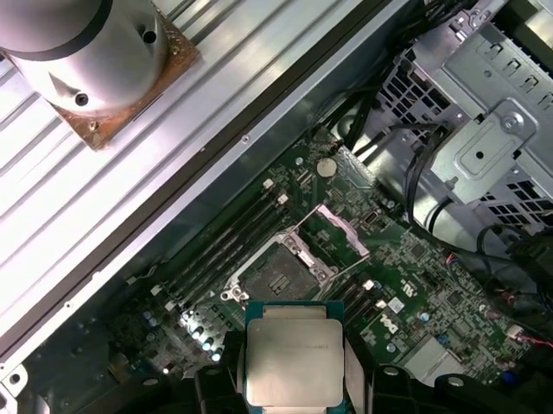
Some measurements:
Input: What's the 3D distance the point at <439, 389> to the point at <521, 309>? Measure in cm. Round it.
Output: ~30 cm
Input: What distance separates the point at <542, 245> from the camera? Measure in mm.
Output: ~265 mm
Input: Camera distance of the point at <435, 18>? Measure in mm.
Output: ~256 mm
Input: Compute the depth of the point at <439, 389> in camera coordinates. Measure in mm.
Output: ~104 mm
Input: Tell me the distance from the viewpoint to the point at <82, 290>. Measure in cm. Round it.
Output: ~19 cm
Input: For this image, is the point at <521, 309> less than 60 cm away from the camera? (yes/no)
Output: yes
